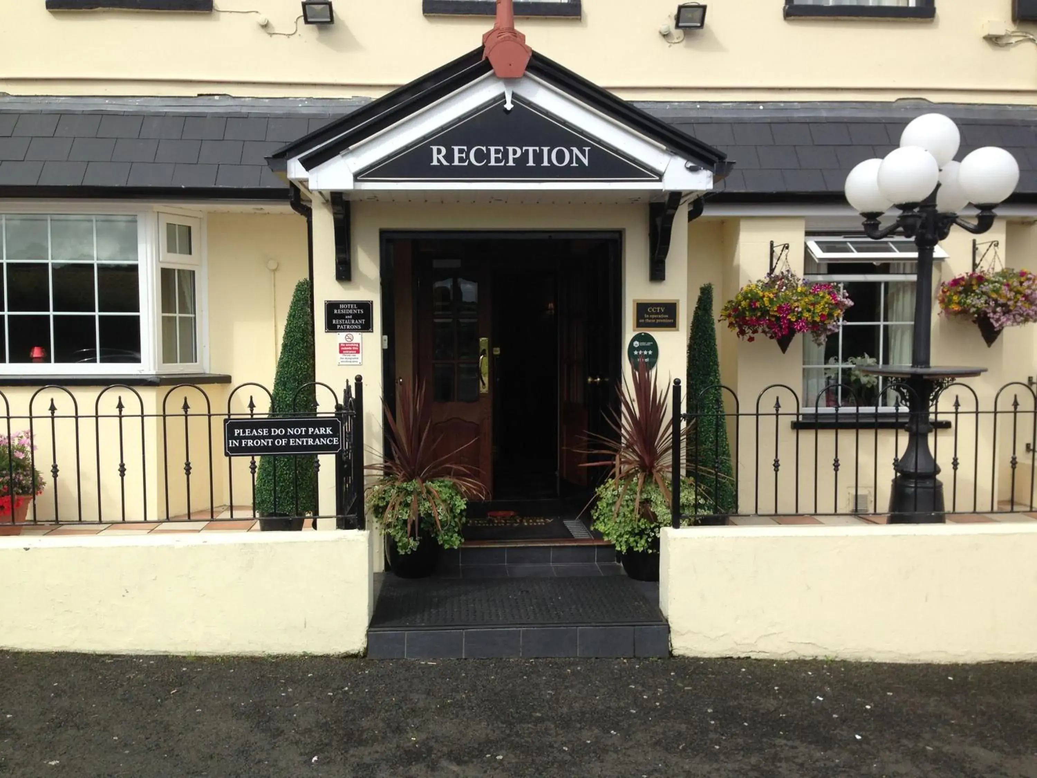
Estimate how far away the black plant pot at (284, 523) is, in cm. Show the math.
Edges: (258, 523), (304, 523)
Physical size ≈ 32.3 cm
Size in pixels = 304 − 258 = 46 px
Focal length ≈ 830 px
Depth = focal length × physical size ÷ size in pixels = 830 × 32.3 ÷ 46 = 582.8 cm
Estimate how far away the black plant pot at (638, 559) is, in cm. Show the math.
Edges: (655, 538), (655, 582)
Physical size ≈ 29.3 cm
Size in pixels = 582 − 538 = 44 px
Depth = focal length × physical size ÷ size in pixels = 830 × 29.3 ÷ 44 = 552.7 cm
